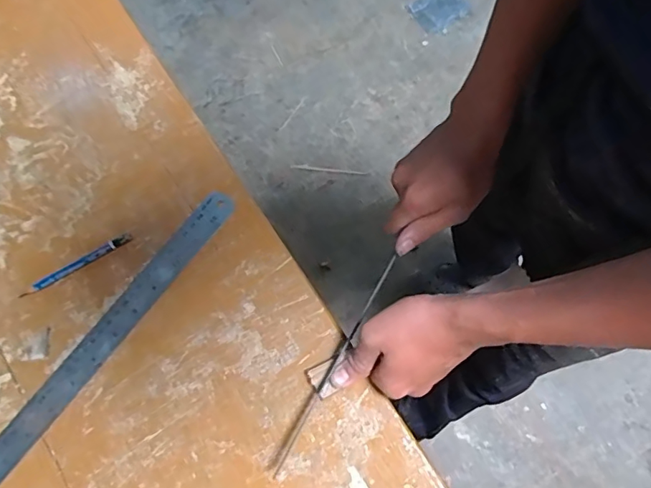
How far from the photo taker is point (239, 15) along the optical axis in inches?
58.62

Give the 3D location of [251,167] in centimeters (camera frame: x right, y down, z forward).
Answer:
(-19.5, -20.5, 135.7)

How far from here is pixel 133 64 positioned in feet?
1.72

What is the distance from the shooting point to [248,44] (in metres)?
1.46

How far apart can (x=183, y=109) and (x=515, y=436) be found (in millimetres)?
1039

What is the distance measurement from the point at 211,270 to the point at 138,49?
0.808 ft

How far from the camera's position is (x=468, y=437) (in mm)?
1128

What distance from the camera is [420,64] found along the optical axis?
1.39m

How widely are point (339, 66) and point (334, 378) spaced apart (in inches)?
46.33

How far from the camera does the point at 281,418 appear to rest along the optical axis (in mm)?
416

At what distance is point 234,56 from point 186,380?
1207mm

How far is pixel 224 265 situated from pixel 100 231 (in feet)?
0.39

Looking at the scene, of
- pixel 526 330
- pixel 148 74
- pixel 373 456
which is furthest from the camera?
pixel 148 74

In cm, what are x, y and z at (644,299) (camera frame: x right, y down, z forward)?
(18.7, 3.3, 27.3)

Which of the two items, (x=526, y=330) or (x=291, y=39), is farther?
(x=291, y=39)

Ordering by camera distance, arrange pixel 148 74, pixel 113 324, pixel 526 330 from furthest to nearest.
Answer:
pixel 148 74 > pixel 113 324 > pixel 526 330

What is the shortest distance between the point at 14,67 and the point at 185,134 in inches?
7.46

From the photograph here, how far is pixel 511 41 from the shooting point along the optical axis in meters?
0.39

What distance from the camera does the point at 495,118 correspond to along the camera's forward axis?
1.334ft

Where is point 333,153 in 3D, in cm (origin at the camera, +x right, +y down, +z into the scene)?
(2.3, -24.4, 134.7)

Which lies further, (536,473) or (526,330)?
(536,473)

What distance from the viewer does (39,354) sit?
0.44 metres

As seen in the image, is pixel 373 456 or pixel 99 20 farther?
pixel 99 20
